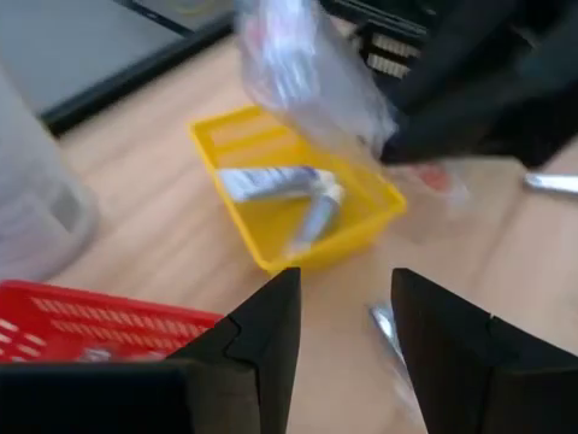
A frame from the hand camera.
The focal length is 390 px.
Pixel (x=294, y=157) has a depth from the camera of 14.6 inches.
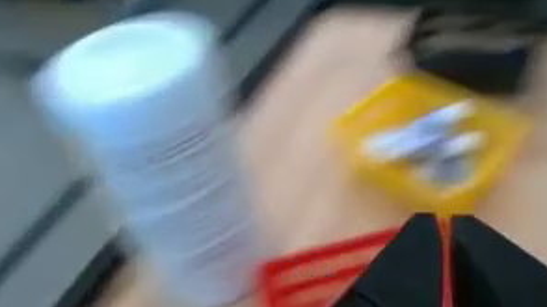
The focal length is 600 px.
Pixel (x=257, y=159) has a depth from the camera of 25.1 inches.
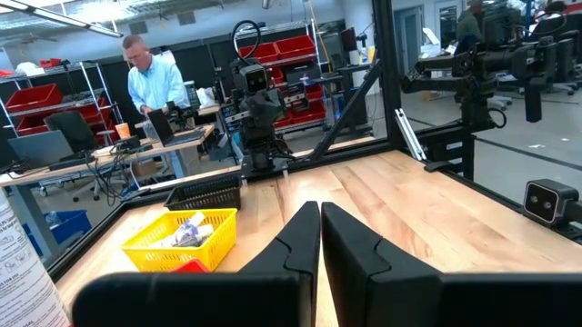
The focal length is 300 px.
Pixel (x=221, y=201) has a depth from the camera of 23.2 inches.
